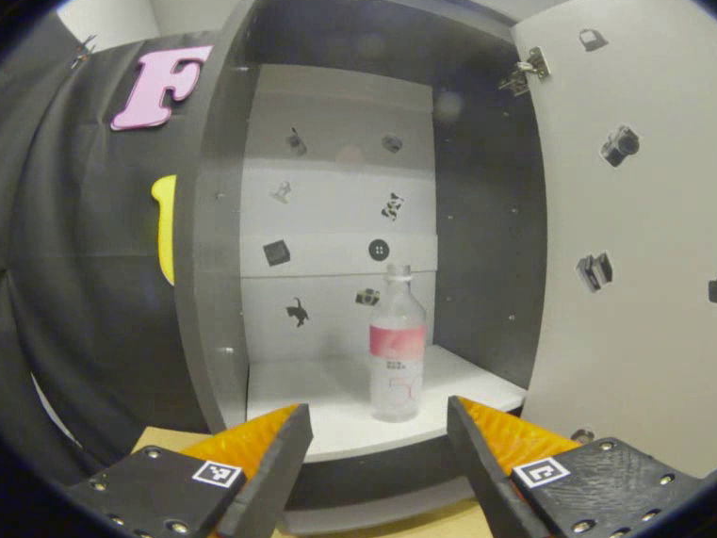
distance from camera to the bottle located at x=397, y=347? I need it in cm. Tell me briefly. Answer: Its depth is about 30.8 cm.
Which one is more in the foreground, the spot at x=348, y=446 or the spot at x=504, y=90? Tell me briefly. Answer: The spot at x=348, y=446 is closer to the camera.
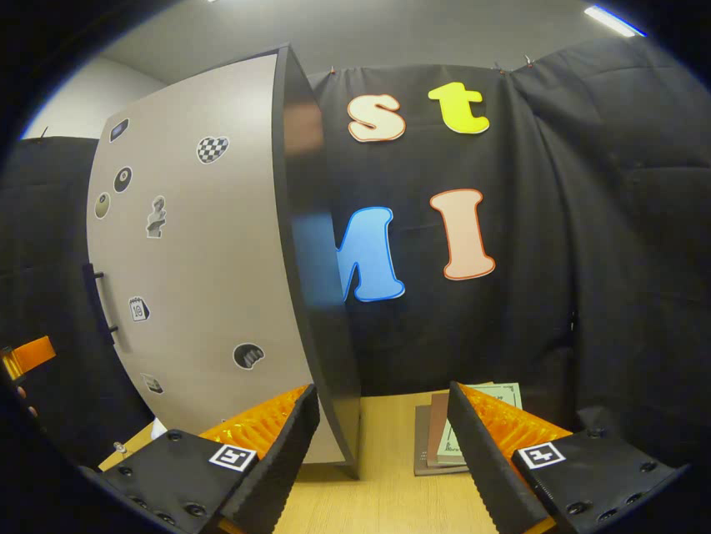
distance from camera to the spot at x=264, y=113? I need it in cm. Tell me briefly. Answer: Its depth is about 27.1 cm.
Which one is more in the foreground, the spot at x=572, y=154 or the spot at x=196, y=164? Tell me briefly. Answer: The spot at x=196, y=164 is closer to the camera.
